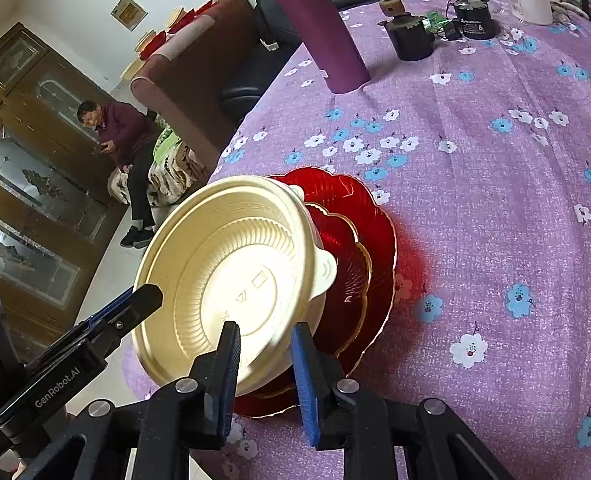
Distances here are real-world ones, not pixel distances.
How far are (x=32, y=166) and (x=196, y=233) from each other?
118.51 inches

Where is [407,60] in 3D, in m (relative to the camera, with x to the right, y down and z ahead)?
(0.168, -0.258, 0.336)

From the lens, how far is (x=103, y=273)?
7.706ft

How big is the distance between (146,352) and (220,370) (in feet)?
0.39

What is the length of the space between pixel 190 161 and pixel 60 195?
1840 millimetres

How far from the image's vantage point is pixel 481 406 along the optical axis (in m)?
0.13

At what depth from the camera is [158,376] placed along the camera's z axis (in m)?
0.16

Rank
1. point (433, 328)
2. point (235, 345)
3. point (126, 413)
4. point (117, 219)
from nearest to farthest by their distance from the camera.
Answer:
point (126, 413)
point (235, 345)
point (433, 328)
point (117, 219)

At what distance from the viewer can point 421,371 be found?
164 mm

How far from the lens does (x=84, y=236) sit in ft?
7.90

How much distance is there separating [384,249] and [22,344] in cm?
336.9

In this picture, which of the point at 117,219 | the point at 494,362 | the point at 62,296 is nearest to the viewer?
the point at 494,362

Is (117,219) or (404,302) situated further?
(117,219)

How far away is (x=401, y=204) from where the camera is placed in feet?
0.78

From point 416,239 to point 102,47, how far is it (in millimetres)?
3189

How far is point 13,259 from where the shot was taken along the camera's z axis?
176.1 centimetres

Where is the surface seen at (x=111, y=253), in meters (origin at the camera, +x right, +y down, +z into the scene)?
(-1.816, 0.119, 2.447)

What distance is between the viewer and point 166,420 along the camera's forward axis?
0.189ft

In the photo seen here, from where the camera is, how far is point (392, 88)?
12.52 inches

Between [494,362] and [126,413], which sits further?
[494,362]

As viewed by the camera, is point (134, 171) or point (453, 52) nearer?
point (453, 52)

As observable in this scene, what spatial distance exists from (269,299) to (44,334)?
324.8 centimetres

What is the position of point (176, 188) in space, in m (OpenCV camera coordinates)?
(-0.800, -0.362, 1.831)
